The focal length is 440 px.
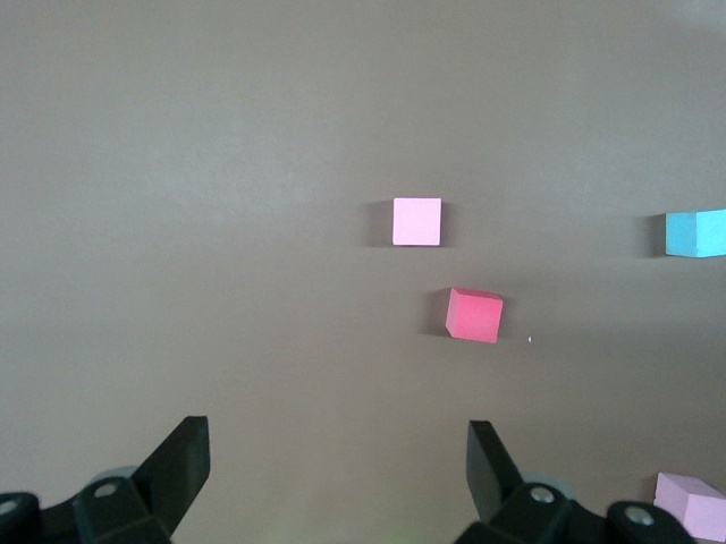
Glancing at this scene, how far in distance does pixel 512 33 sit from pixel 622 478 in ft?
2.219

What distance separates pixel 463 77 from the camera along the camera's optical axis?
0.605m

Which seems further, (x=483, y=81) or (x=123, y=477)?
(x=483, y=81)

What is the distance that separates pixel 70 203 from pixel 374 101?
1.521 ft

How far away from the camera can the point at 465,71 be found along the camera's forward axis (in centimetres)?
60.4

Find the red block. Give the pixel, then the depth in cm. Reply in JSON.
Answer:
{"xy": [474, 314], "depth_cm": 58.2}

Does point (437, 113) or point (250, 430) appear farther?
point (250, 430)

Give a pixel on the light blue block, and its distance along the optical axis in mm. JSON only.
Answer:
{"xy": [697, 231], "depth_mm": 560}

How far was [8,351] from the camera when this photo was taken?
2.174 feet

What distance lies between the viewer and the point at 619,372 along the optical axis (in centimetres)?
65.0

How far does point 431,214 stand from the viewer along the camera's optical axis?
56.8cm

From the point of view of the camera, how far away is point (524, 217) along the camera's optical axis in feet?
2.056

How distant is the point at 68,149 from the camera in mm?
625

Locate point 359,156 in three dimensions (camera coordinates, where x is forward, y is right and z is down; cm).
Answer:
(62.0, -1.1, -16.9)

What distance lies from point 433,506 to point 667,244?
0.519 m

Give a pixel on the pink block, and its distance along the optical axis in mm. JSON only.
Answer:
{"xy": [415, 222], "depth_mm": 569}

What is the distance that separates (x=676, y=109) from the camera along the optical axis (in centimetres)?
60.5

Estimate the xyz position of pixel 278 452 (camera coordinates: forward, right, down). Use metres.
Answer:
(0.674, -0.136, 0.271)

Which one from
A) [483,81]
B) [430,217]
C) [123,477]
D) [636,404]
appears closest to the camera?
[123,477]

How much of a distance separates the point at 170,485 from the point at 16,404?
0.747 m
